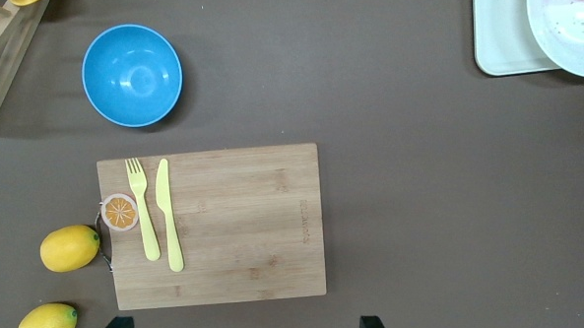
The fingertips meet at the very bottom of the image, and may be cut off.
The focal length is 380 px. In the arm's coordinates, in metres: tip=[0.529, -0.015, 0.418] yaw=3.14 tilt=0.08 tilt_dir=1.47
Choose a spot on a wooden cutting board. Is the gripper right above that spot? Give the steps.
Wooden cutting board: at (245, 203)
Where the gripper would land: (267, 175)
Error right in the image ≈ -0.034 m
Error up in the image ≈ -0.041 m
Image right, in the arm's axes = (cos(yaw), sin(yaw)) = (cos(3.14), sin(3.14)) = (-1.000, 0.002)
Image up, in the arm's axes = (-sin(yaw), cos(yaw)) = (-0.002, -1.000)
Move = error right · image right + error up · image up = -0.034 · (-1.000, 0.002) + (-0.041) · (-0.002, -1.000) = (0.034, 0.041) m
New position = tip + move = (0.529, -0.015) + (0.034, 0.041) = (0.563, 0.026) m
Length of the move = √(0.034² + 0.041²) = 0.053 m
Lined up (within 0.02 m)? 0.053 ≥ 0.02, so no
